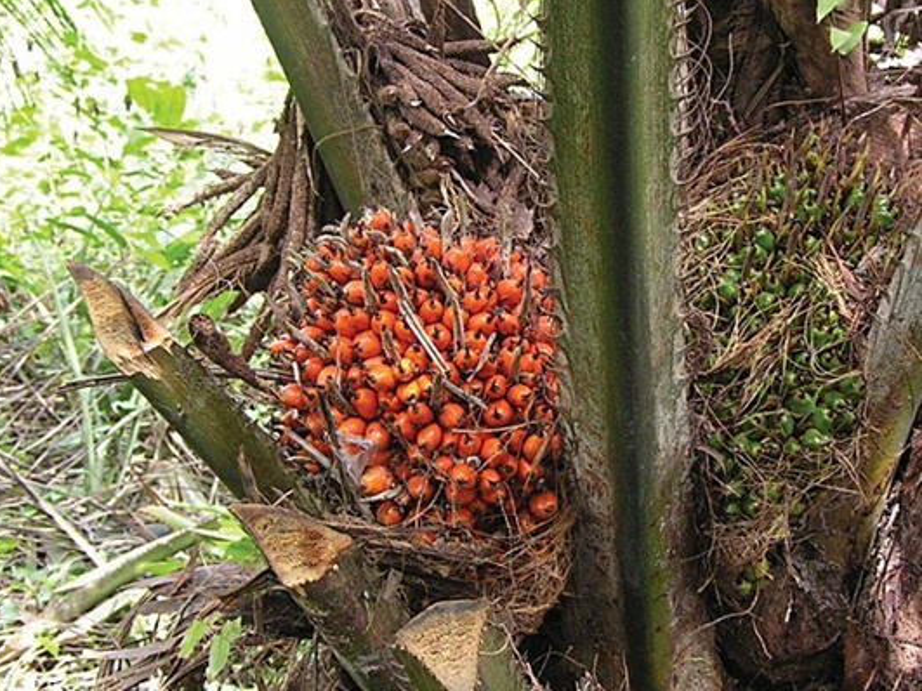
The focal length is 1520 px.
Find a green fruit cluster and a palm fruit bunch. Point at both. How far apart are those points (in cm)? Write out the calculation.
Green fruit cluster: at (785, 327), depth: about 163.3 cm
Palm fruit bunch: at (424, 377), depth: about 162.2 cm
Offset across the image: about 39.3 cm
Depth offset = 163.3 - 162.2 = 1.1 cm
Distance = sqrt(offset across the image^2 + depth offset^2) = sqrt(39.3^2 + 1.1^2) = 39.3 cm
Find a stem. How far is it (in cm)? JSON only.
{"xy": [183, 391], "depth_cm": 147.4}
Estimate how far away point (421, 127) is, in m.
1.979
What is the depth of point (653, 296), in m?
1.408
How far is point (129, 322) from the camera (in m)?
1.457
